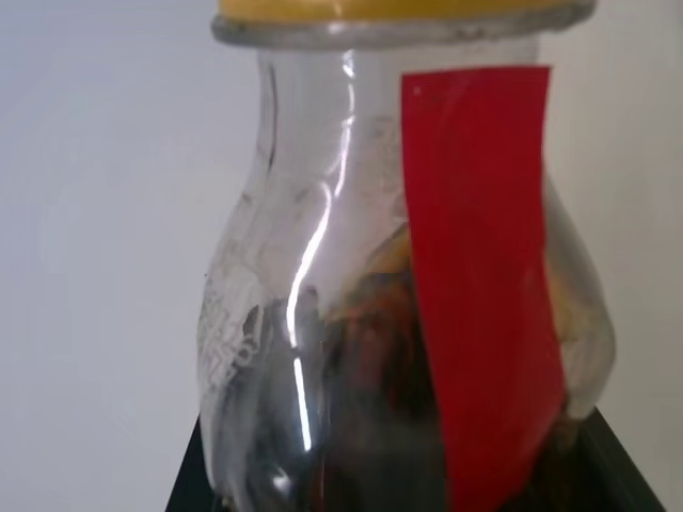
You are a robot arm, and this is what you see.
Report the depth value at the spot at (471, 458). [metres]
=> Depth: 0.061m.
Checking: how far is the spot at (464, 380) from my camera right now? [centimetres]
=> The depth is 9.3cm.
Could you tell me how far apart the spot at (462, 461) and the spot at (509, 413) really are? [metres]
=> About 0.018m apart.
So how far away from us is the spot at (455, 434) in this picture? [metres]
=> That's 0.065m.
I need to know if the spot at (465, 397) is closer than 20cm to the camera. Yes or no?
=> Yes
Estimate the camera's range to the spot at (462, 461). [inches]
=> Its depth is about 2.4in.
